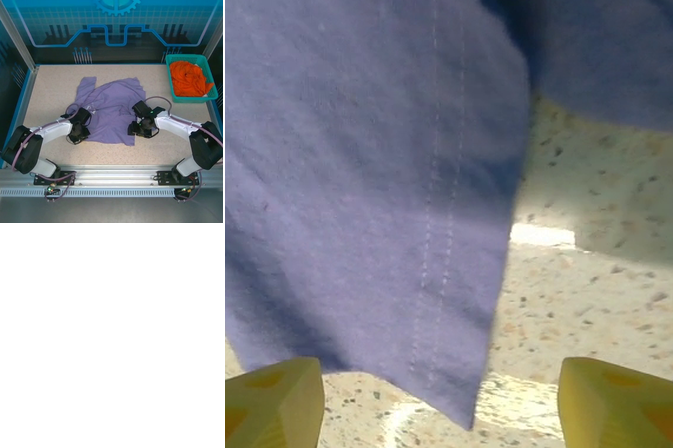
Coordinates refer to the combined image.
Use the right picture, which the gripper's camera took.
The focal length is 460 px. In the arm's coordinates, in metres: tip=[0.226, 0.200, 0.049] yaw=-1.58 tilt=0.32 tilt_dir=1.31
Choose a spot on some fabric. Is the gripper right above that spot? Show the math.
Fabric: pixel (314, 133)
Where the gripper would land: (483, 280)
Error right in the picture ≈ -0.047 m
Error up in the picture ≈ 0.040 m
Picture right, in the arm's axes = (cos(yaw), sin(yaw)) = (cos(-1.58), sin(-1.58)) = (-0.009, -1.000)
Picture up, in the arm's axes = (-sin(yaw), cos(yaw)) = (1.000, -0.009)
Move = error right × picture right + error up × picture up = -0.047 × (-0.009, -1.000) + 0.040 × (1.000, -0.009) = (0.040, 0.047) m
New position = tip + move = (0.226, 0.200) + (0.040, 0.047) = (0.266, 0.247) m
Distance to move = √(0.040² + 0.047²) = 0.062 m
Lined up (within 0.02 m)? 0.062 ≥ 0.02, so no
